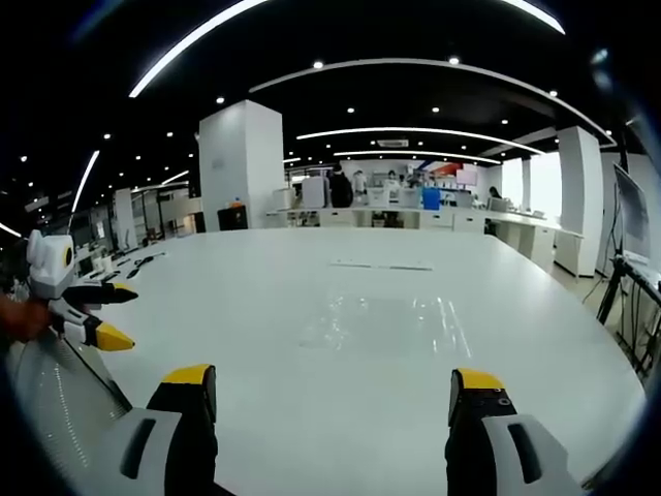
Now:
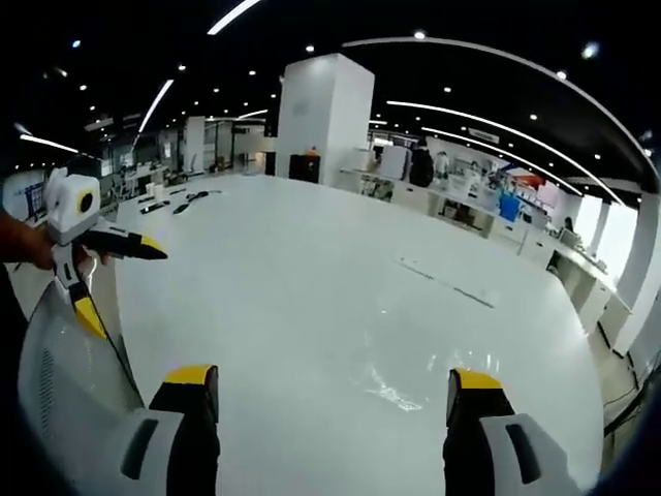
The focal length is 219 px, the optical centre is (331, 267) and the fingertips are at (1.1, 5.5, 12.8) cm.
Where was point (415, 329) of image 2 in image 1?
[367, 303]
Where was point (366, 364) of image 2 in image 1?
[334, 340]
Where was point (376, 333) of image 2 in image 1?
[334, 316]
